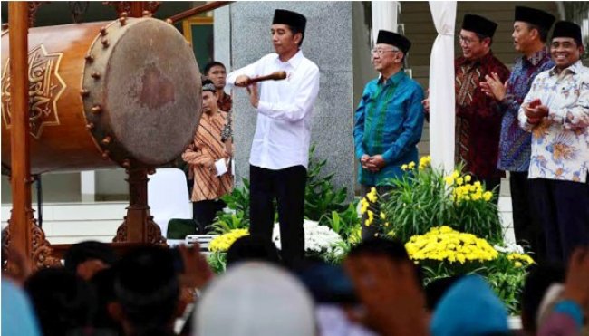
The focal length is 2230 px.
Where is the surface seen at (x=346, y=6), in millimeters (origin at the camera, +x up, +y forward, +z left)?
(1275, 17657, -412)

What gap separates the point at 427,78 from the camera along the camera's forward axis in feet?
81.9

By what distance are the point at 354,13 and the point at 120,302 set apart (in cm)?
1771

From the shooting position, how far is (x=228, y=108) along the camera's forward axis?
18.6m

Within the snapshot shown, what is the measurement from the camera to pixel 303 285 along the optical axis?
16.8 feet

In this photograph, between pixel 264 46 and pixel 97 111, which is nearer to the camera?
pixel 97 111

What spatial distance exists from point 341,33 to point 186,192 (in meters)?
1.76

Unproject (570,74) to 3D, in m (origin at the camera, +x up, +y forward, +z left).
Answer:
(0.55, 13.12, -1.62)

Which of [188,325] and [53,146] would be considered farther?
[53,146]

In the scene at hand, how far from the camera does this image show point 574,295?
573 cm

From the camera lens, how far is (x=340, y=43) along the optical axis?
17.7 m

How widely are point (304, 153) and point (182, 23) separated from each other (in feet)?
34.6

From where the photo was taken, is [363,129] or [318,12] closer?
[363,129]

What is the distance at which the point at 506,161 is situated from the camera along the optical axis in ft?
46.1

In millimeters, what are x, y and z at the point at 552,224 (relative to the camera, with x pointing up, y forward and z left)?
(-336, 13359, -1542)

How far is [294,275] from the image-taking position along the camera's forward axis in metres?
5.43

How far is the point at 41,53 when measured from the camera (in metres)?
12.5

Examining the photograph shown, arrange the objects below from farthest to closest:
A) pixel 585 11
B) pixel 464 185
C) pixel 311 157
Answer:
pixel 585 11 > pixel 311 157 > pixel 464 185

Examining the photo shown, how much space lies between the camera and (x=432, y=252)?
12.7 m

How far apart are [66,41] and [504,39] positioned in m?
13.9

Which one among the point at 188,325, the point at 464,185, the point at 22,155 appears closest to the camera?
the point at 188,325

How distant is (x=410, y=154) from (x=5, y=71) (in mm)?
3272

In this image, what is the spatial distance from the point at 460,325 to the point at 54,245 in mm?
7617
